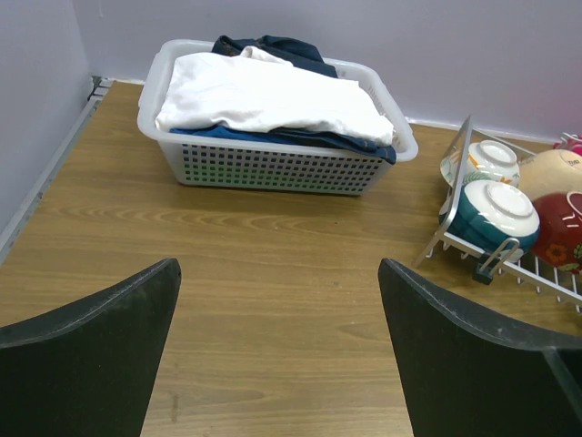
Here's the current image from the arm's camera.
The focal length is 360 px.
Operator: Tell me how far into the scene the surface at x=58, y=59 sits, measured from the camera. (in centimetres)
Robot: ~53.0 cm
Operator: How far does the surface at x=560, y=267 lie from the point of view of this shot, in centimetres?
Robot: ~44.6 cm
Operator: The surface at x=321, y=300 — depth, in centimetres?
Robot: ~40.4 cm
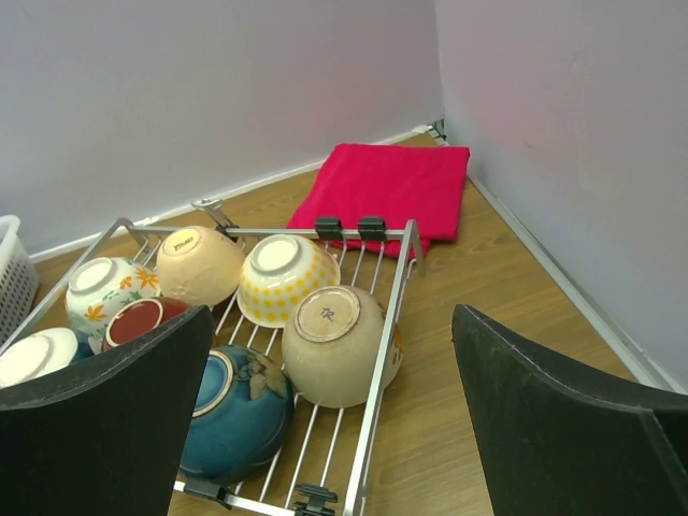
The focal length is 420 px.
Operator: Tell me how far into the scene the surface at x=233, y=400 sits, measured from the camera. (in centimetres)
Robot: ~33.2 cm
Operator: How far does the surface at x=423, y=139 lie from the point of view of this shot, in centimetres?
Robot: ~74.6 cm
Operator: The surface at x=180, y=239 — depth, in centimetres?
Robot: ~49.1 cm
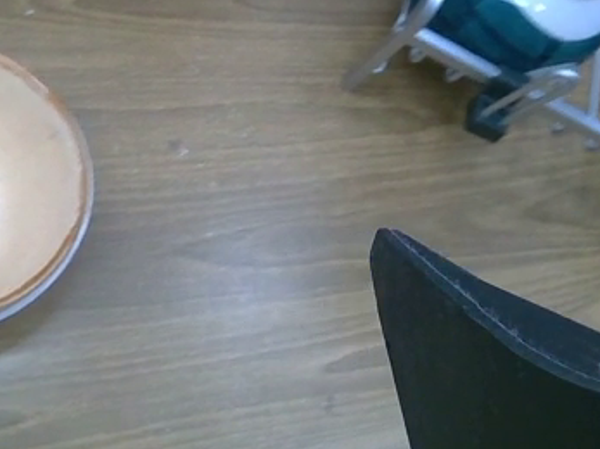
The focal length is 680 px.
Operator: Tell me how far into the scene the surface at x=348, y=252 sits, measured from the camera. (in centimetres)
Robot: ~37.9 cm
Operator: How far does the surface at x=581, y=413 lie from the point of view of this shot, in centimetres?
Robot: ~7.3 cm
Operator: The surface at x=287, y=82 — depth, in centimetres?
Robot: ~39.2 cm
